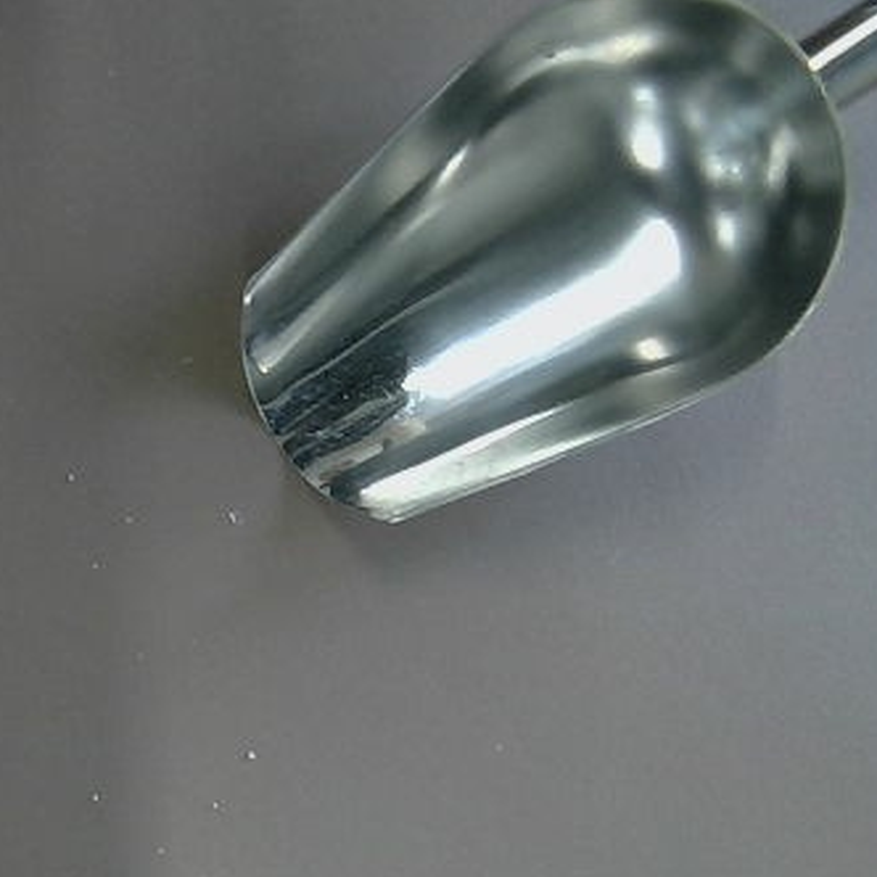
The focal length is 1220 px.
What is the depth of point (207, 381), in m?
0.32
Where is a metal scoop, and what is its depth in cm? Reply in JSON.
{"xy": [598, 228], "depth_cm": 29.3}
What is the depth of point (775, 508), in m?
0.32
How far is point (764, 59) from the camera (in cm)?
27.6
